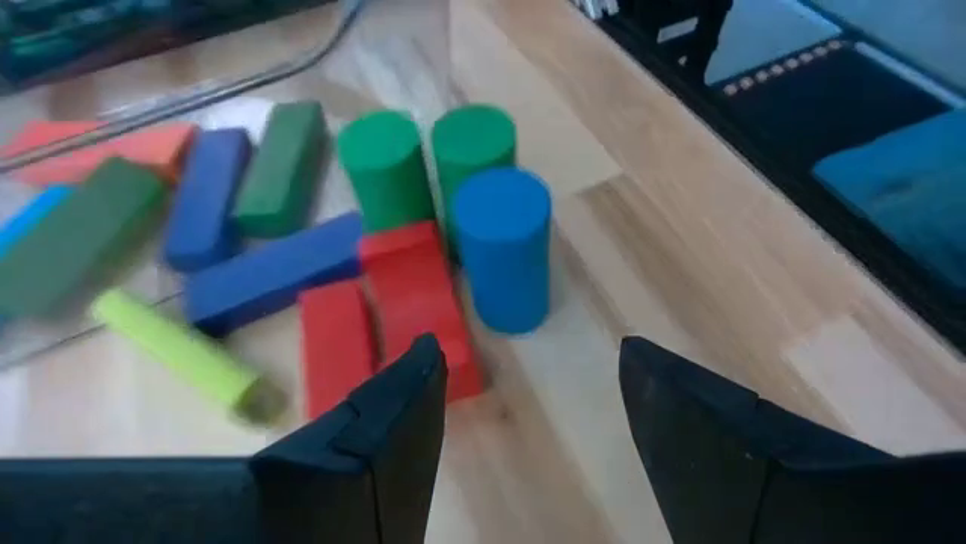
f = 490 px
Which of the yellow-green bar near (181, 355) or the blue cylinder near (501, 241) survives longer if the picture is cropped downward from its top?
the yellow-green bar
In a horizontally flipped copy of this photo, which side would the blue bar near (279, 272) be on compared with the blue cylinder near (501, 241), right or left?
right
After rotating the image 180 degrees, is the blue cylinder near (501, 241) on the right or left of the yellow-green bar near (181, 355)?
left
